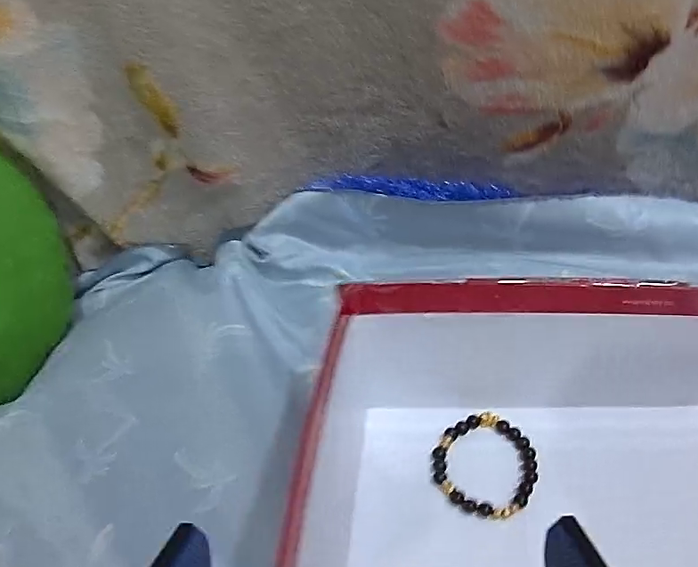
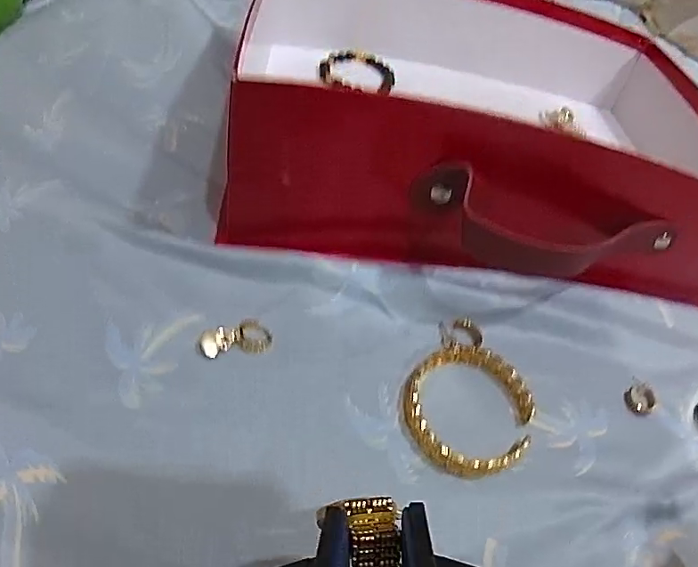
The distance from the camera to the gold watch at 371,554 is 113 millimeters.
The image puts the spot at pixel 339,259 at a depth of 266 millimeters.
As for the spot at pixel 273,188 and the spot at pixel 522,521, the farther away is the spot at pixel 273,188.
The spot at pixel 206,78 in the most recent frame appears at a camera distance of 373 millimeters.
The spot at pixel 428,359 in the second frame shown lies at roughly 237 millimeters from the camera.
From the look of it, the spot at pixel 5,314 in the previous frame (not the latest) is 385 millimeters from the camera.
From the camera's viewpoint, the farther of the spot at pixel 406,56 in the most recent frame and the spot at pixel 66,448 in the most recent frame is the spot at pixel 406,56 in the most recent frame.
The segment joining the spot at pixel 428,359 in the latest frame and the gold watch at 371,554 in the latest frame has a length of 130 millimeters.
